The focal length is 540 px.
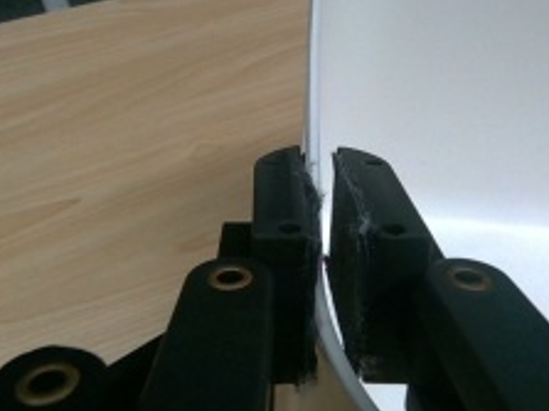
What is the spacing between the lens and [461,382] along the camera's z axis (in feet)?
0.207

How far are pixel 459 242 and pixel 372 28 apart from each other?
0.363ft

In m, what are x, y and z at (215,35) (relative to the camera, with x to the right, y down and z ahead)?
(-0.043, -0.125, 0.386)

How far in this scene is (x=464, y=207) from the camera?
0.880 feet

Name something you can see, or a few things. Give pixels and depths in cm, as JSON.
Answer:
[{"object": "white plastic tub", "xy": [547, 67], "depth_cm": 23.6}]

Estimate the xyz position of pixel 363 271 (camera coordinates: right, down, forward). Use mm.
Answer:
(13, 10, 80)

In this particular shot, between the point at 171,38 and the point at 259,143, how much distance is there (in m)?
0.128

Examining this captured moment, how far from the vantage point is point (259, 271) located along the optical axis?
0.249ft

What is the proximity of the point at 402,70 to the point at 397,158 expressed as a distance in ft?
0.138

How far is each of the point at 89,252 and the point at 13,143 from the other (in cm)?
9.7

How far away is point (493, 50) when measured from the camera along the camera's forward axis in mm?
232

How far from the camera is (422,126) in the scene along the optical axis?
0.821ft

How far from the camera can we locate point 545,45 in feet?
0.757

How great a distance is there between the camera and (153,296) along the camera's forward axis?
9.58 inches

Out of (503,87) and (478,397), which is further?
(503,87)

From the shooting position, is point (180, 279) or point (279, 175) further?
point (180, 279)

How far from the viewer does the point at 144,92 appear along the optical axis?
0.339 m

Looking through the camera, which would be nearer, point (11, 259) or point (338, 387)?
point (338, 387)
